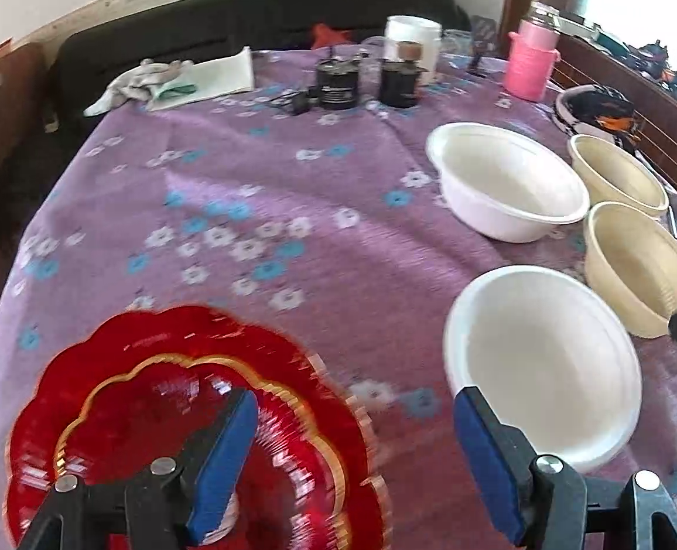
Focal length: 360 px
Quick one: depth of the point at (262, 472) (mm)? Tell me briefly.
165 millimeters from the camera.
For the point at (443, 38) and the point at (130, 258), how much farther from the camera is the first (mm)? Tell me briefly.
About 840 millimeters.
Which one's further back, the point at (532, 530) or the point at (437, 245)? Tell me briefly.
The point at (437, 245).
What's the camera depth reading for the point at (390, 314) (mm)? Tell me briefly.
Close to 240 millimeters.
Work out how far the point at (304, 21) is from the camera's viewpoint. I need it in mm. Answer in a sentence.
The camera is 1202 millimeters from the point at (304, 21).
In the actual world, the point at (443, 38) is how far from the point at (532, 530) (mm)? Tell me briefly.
roughly 1470 millimeters
